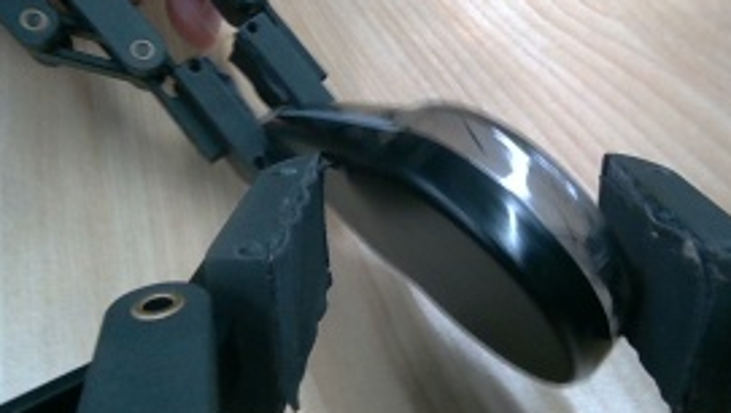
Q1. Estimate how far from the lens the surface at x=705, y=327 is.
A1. 67 millimetres

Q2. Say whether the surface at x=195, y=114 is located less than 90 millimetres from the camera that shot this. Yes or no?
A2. No

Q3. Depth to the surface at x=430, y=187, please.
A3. 86 millimetres

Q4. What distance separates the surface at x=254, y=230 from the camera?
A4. 74 millimetres

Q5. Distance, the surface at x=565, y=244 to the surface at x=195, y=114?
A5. 99 millimetres

